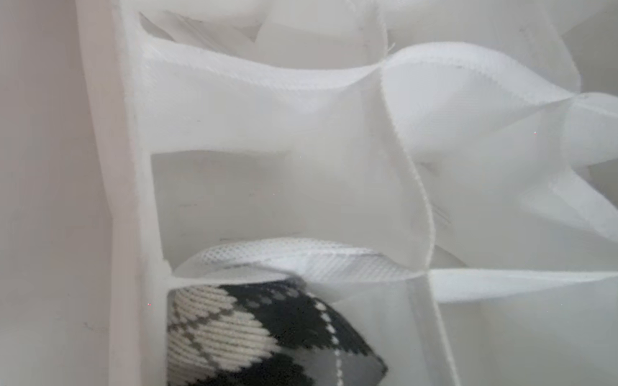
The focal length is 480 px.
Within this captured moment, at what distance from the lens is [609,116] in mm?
191

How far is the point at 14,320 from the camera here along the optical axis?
17.0cm

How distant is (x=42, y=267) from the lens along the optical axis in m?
0.18

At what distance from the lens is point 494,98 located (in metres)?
0.18

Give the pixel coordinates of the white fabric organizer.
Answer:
(116, 144)

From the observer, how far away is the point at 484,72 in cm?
17.1

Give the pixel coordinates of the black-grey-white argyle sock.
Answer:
(258, 359)
